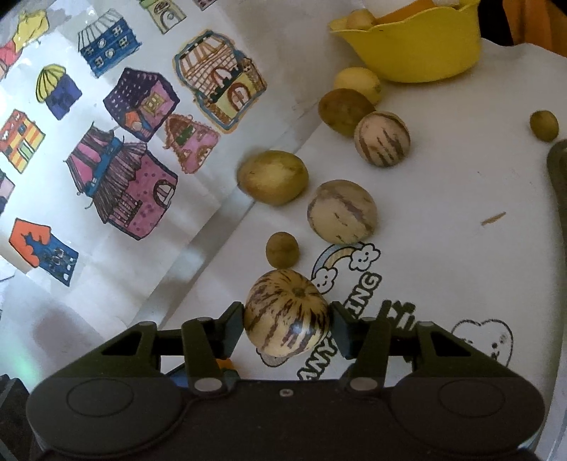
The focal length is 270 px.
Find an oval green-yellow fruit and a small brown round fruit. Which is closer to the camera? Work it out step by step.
Oval green-yellow fruit: at (272, 177), depth: about 23.1 cm
Small brown round fruit: at (282, 249), depth: about 20.3 cm
Compare the depths: 20.3 < 23.1
Closer to the camera: small brown round fruit
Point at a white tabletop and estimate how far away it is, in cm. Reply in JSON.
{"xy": [443, 199], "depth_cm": 16.5}
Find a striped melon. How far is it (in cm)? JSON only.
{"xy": [286, 317], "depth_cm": 12.0}
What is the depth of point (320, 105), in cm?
25.7
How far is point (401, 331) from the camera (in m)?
0.087
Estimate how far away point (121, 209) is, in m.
0.207
